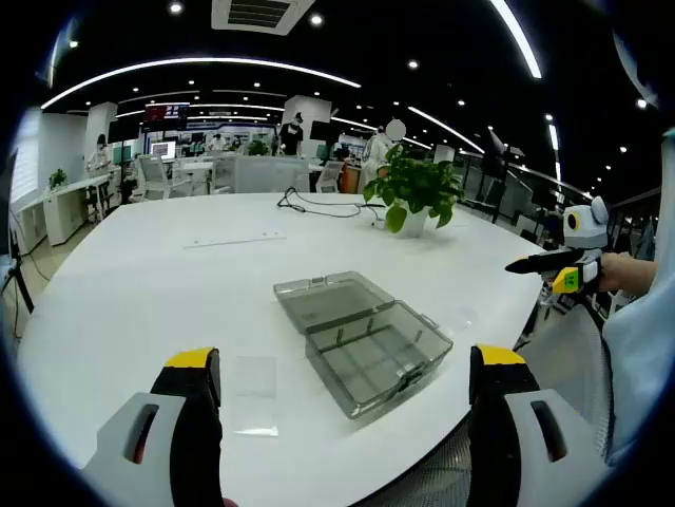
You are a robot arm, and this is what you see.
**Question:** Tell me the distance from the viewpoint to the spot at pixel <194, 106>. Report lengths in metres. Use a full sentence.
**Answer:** The camera is separated from the spot at pixel <194, 106> by 4.130 m.

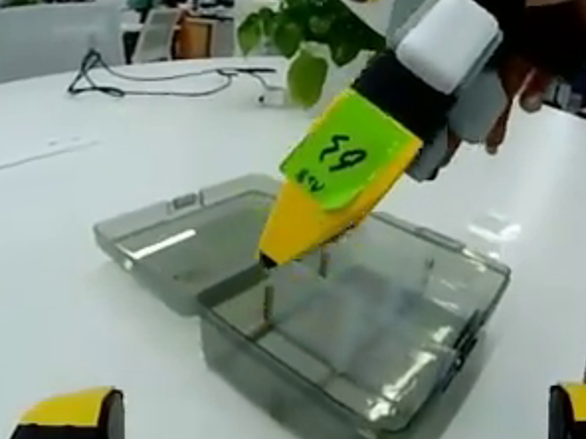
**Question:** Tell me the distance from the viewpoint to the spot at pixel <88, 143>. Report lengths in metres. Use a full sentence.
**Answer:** The camera is separated from the spot at pixel <88, 143> by 0.492 m.

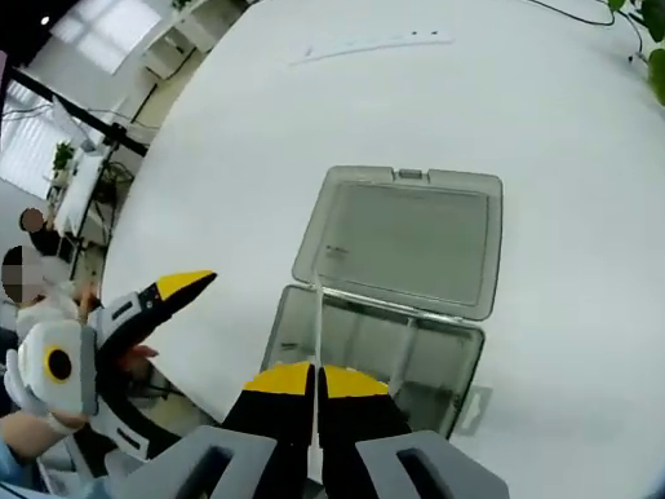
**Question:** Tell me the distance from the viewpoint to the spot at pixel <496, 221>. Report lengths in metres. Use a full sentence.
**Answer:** The camera is separated from the spot at pixel <496, 221> by 0.181 m.

